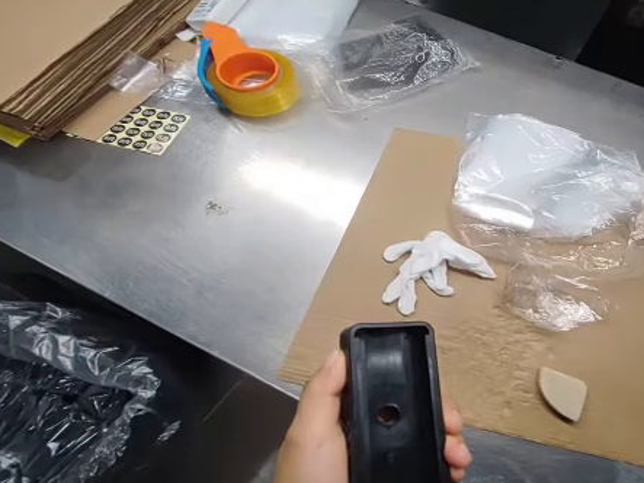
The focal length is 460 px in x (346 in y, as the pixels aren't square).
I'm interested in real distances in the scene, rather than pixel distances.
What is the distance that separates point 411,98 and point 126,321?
63.9 centimetres

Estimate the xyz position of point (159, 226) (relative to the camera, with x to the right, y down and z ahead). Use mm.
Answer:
(-189, -27, 615)

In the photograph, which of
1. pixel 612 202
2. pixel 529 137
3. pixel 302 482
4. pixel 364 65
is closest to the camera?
pixel 302 482

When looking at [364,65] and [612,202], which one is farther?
[364,65]

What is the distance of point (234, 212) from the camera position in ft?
1.98

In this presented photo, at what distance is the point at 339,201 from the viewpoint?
58.6cm

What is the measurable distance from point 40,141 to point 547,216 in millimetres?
669

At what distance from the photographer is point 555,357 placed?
0.47 metres

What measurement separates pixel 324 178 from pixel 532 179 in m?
0.26

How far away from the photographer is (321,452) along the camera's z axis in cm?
21.6

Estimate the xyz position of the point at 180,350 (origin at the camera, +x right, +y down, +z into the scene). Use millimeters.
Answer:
(-196, 210, 747)

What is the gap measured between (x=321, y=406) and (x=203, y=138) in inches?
21.15

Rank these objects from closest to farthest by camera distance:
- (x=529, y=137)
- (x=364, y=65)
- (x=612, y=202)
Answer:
(x=612, y=202) < (x=529, y=137) < (x=364, y=65)

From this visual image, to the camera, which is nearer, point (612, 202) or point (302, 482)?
point (302, 482)

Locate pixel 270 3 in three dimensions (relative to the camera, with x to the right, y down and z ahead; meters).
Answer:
(-0.070, -0.469, 0.696)

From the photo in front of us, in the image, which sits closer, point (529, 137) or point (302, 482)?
point (302, 482)

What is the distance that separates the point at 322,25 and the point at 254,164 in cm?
30.2

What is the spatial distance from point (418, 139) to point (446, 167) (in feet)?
0.23

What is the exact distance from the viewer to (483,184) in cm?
53.5

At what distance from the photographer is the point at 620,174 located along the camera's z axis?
0.50 meters

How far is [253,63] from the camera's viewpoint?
0.63 meters

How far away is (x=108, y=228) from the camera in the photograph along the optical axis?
0.63 meters

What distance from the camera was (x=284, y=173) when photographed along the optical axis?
0.61 metres
